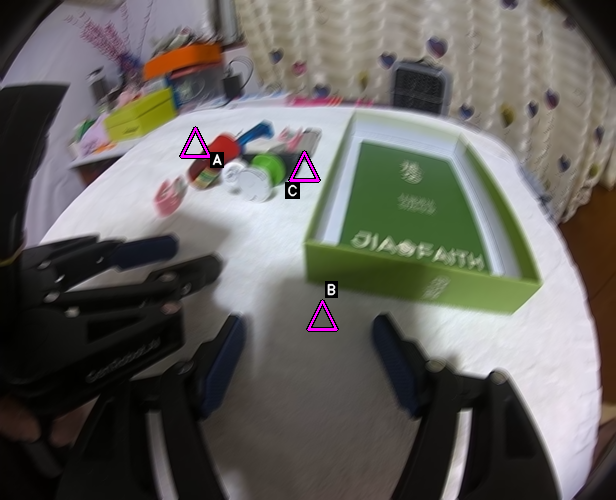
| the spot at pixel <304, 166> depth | 9.1 in |
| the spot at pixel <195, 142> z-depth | 12.1 in |
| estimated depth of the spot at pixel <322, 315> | 5.0 in |
